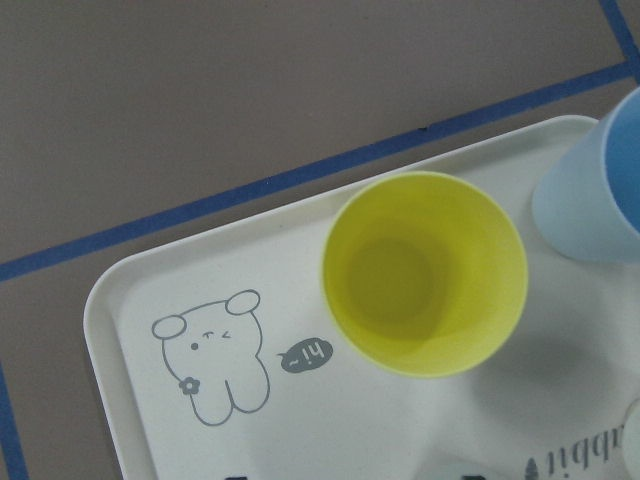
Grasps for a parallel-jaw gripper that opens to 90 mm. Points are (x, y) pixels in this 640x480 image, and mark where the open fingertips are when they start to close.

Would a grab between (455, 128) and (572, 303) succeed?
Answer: No

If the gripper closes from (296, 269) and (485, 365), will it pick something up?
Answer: Yes

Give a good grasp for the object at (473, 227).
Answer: [[324, 205], [439, 390]]

